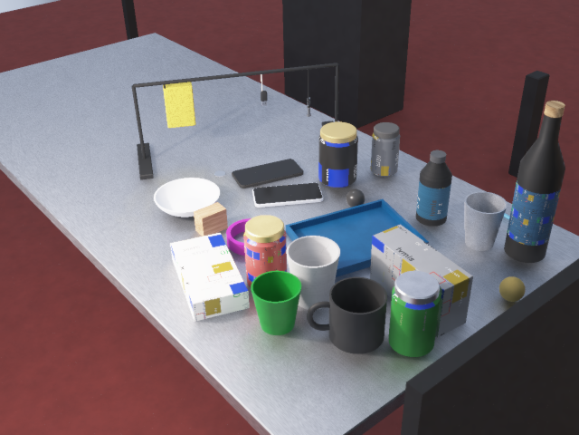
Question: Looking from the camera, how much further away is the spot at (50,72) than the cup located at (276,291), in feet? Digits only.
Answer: 3.1

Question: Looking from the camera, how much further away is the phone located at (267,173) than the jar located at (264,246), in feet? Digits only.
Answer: 1.3

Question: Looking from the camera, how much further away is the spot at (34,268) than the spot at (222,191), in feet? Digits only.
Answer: 3.3

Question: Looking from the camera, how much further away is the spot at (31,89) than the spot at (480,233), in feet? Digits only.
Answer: 2.4

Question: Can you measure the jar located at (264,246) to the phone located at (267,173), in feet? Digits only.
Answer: 1.4

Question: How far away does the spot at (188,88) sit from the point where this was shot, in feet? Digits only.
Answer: 5.1

